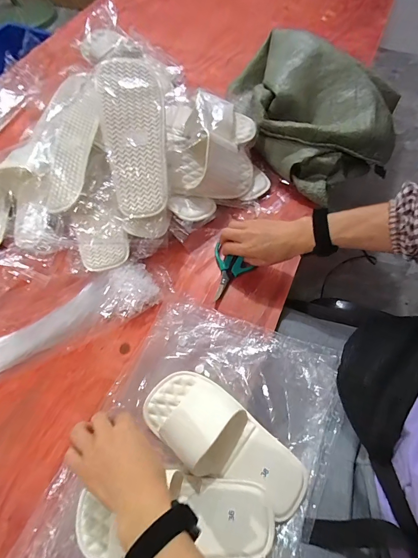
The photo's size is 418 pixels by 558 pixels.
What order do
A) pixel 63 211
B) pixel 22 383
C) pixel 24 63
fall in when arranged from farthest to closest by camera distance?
pixel 24 63, pixel 63 211, pixel 22 383

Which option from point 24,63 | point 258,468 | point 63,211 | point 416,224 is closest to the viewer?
point 416,224

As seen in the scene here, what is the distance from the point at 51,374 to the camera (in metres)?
0.488

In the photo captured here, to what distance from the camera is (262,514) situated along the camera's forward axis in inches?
14.08

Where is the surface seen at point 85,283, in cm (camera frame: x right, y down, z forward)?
(-20.3, 0.9, 55.0)

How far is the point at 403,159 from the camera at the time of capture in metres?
1.414

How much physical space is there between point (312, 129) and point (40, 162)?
500mm

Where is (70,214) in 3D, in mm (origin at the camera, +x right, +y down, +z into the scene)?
(-223, -105, 544)

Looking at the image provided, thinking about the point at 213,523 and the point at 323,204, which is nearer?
the point at 213,523

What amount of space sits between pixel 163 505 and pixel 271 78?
70.3 cm

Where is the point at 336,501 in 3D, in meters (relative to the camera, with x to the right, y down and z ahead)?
(0.155, 0.266, 0.352)

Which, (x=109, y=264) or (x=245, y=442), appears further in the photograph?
(x=109, y=264)

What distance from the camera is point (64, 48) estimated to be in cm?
98.6

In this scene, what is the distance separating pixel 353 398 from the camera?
36.4cm

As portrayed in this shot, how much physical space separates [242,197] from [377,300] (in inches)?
29.78

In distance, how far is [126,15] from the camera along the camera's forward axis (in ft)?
3.482

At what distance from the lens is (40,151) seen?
0.595 meters

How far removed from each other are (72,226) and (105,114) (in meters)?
0.189

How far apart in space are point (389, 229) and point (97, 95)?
1.641 feet

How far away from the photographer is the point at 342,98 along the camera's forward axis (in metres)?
0.596

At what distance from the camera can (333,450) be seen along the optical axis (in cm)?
39.7

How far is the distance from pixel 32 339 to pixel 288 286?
1.399ft

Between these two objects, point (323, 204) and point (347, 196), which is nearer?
point (323, 204)
